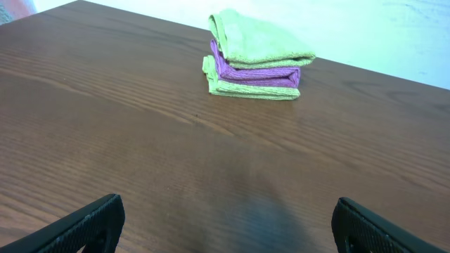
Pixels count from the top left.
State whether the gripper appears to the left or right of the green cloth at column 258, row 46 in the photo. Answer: left
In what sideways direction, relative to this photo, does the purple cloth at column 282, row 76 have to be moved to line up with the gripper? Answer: left
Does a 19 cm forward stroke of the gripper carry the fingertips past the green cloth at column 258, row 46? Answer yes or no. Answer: no
